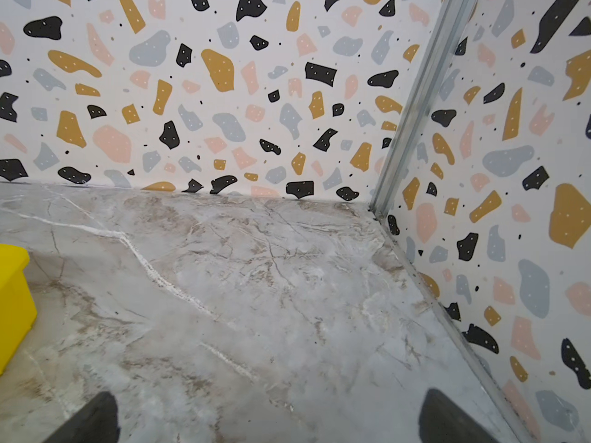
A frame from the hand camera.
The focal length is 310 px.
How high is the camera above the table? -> 280 mm.
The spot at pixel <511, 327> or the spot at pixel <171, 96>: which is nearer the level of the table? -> The spot at pixel <511, 327>.
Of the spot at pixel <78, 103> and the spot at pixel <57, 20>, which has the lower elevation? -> The spot at pixel <78, 103>.
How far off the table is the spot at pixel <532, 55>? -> 272 mm.
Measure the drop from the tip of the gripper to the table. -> 185 mm.
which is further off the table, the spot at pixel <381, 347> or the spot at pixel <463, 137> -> The spot at pixel <463, 137>.
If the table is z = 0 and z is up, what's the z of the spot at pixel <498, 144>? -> 176 mm.
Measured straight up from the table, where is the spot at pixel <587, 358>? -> 58 mm.
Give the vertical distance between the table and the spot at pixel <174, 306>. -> 0 mm.
